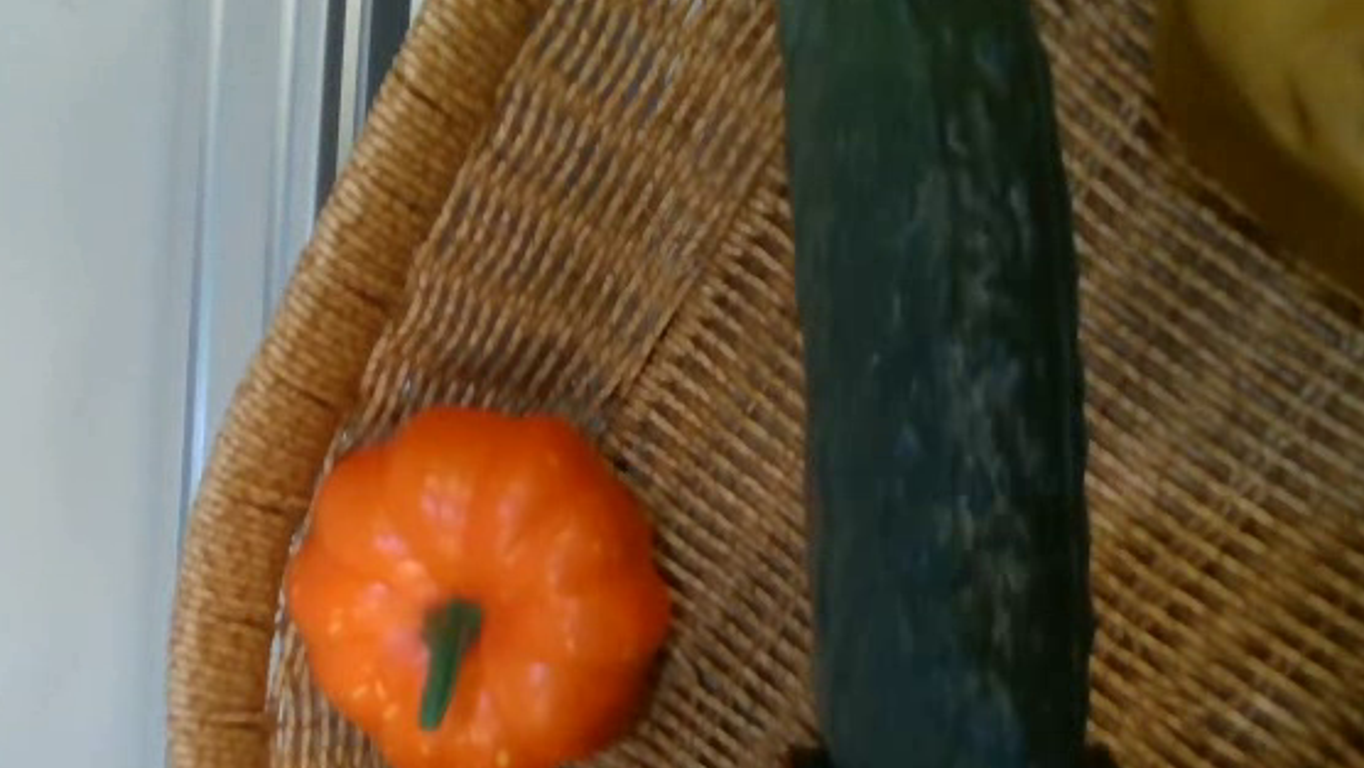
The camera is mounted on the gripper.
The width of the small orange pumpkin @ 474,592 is 76mm.
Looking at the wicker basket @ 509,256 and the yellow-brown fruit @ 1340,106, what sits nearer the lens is the yellow-brown fruit.
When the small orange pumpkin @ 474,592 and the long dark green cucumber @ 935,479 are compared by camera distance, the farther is the small orange pumpkin.
